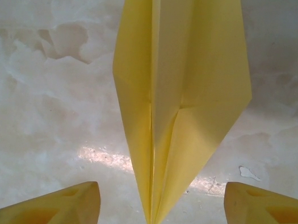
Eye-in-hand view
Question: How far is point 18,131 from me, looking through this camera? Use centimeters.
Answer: Roughly 19.1cm from the viewpoint.

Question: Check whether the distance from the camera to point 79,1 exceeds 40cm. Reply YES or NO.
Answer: NO.

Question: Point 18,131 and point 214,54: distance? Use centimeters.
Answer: ~16.9cm

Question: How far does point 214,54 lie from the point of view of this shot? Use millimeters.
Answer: Close to 113mm.

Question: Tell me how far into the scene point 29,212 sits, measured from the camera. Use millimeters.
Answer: Maybe 72mm.

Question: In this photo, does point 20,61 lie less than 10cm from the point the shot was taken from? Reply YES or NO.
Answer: NO.

